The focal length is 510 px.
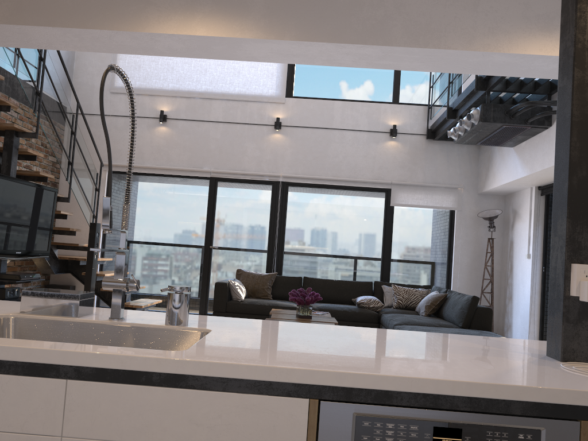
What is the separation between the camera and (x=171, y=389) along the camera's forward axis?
3.94 ft

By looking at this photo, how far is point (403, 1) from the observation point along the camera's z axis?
2.98 metres

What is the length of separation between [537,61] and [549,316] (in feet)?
6.58

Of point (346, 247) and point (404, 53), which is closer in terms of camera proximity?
point (404, 53)

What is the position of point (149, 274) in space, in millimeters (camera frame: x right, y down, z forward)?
(-2141, 680, 7548)

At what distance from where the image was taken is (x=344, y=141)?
7.51 meters

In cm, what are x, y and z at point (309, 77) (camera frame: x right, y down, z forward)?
(23, -227, 764)

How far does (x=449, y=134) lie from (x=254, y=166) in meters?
2.85

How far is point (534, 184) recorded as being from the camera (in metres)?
6.24

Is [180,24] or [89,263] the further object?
[89,263]

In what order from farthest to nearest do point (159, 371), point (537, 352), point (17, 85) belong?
point (17, 85) > point (537, 352) > point (159, 371)

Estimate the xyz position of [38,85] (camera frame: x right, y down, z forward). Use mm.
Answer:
(-2553, -1428, 5081)

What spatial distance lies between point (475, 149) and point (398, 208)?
1401mm

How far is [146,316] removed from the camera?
186cm

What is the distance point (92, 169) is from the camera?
6480 mm

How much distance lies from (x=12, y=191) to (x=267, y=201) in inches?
141

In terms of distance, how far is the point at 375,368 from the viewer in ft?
4.05

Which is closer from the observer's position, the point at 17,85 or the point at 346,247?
the point at 17,85

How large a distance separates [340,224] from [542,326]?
2975mm

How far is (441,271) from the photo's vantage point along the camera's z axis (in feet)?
24.4

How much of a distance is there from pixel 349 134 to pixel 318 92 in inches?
31.8

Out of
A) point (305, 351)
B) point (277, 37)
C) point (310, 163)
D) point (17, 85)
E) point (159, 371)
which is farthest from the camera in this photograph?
point (310, 163)

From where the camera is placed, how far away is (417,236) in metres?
7.48
